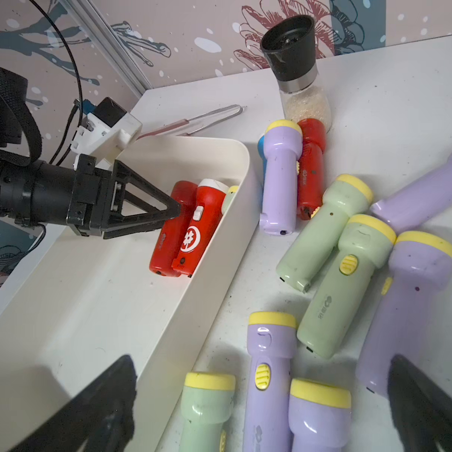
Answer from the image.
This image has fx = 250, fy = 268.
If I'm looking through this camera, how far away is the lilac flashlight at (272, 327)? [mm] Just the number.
215
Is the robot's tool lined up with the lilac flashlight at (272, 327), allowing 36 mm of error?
No.
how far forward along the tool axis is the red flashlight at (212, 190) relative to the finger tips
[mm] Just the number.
244
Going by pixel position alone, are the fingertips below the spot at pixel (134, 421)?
No.
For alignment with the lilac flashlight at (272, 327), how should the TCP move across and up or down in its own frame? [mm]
8 right; 81 down
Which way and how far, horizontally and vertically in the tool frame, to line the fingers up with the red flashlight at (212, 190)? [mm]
66 left; 22 down
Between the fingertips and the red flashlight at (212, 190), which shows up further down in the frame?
The fingertips.
